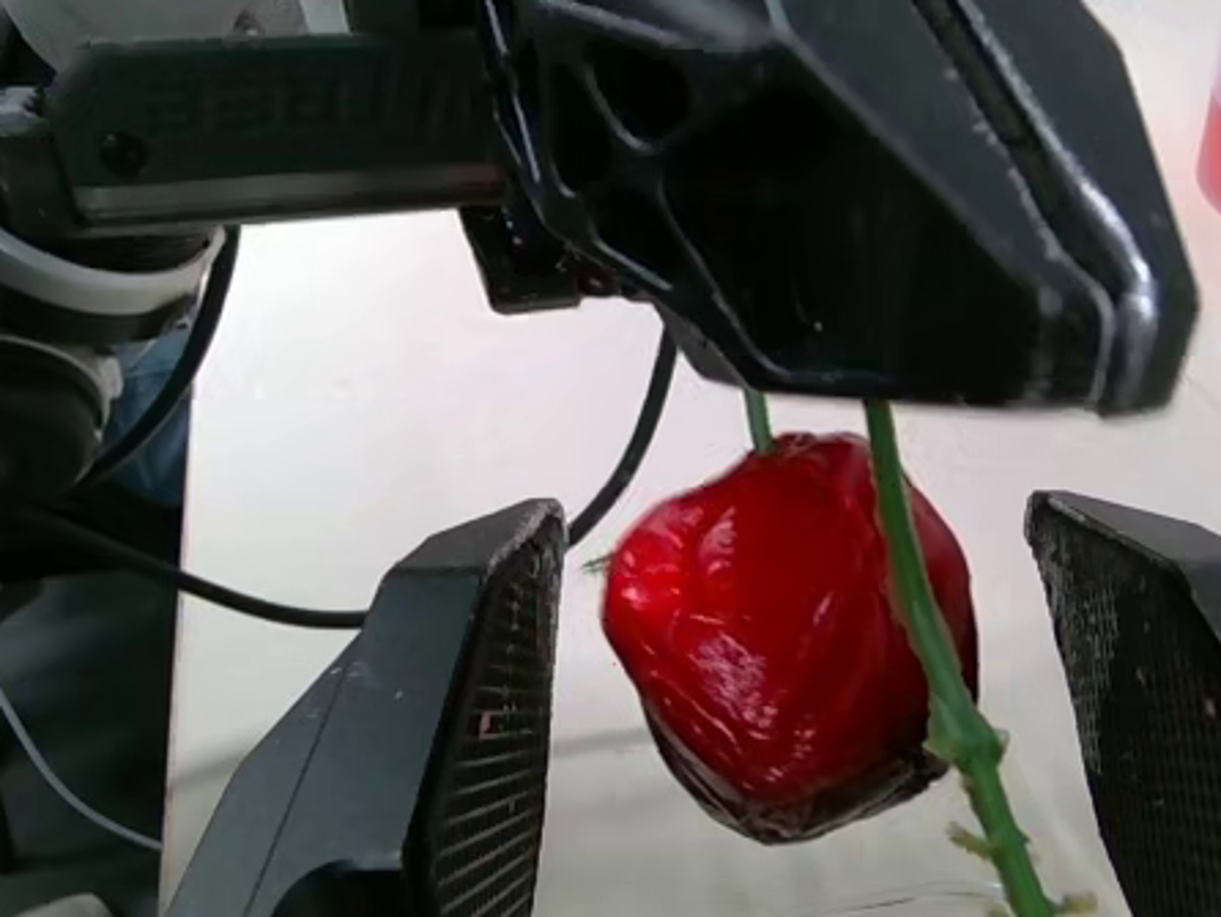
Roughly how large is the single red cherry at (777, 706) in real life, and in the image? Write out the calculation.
True size ≈ 2.9 cm
Opposite edges: (721, 477), (810, 836)
Apparent size = √((810 - 721)² + (836 - 477)²) = 370 px
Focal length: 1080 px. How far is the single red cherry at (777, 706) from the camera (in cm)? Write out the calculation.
Depth = focal length × true size / apparent size = 1080 × 2.9 / 370 = 8.5 cm
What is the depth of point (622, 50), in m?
0.072
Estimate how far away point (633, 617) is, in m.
0.082
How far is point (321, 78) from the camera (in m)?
0.102
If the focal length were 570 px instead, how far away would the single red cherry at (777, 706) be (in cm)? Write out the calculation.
Depth = focal length × true size / apparent size = 570 × 2.9 / 370 = 4.5 cm
